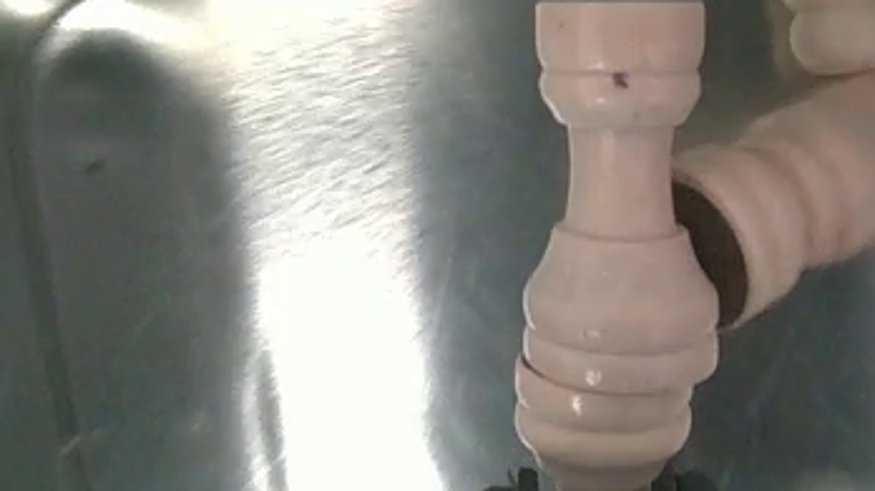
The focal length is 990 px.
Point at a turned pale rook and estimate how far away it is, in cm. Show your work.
Position in the image: (619, 303)
Edges: (526, 321), (712, 330)
Size in the image = √((712 − 526)² + (330 − 321)²) = 186 px
Real size ≈ 1.5 cm
Distance from the camera = focal length × real size / size in the image = 990 × 1.5 / 186 = 8.0 cm
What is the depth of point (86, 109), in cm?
12.2
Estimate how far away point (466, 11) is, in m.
0.12
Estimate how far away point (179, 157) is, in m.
0.12
